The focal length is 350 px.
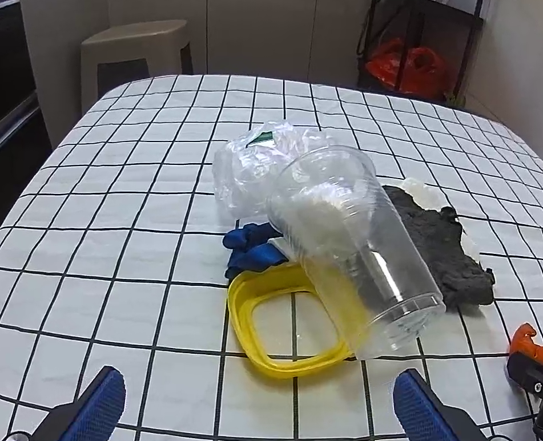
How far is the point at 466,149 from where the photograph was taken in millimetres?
408

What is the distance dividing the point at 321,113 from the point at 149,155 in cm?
21.7

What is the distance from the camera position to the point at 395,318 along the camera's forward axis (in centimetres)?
13.4

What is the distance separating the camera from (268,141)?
232 millimetres

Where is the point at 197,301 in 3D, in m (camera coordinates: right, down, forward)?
(-0.044, 0.048, 0.202)

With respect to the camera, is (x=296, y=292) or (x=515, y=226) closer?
(x=296, y=292)

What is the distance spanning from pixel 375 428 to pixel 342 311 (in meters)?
0.064

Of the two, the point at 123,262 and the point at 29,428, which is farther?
the point at 123,262

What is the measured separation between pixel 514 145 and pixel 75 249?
599 mm

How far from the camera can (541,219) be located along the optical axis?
31.1 centimetres

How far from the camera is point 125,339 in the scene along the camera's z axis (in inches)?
6.97

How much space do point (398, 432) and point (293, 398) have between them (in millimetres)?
58

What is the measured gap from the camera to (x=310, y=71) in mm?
1149

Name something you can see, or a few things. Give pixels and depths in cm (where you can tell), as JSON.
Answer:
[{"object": "clear plastic cup", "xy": [351, 245]}, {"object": "blue scrap", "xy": [252, 247], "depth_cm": 20.8}, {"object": "stool", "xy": [137, 49], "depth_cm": 78.8}, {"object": "clear plastic bag", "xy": [255, 166]}, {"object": "yellow lid ring", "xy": [288, 323]}]

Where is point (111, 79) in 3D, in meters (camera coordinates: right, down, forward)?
(-0.424, -0.398, 0.830)

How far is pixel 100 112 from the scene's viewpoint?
41.5cm

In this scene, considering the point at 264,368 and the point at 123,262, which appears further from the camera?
the point at 123,262

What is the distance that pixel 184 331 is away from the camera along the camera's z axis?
185 millimetres
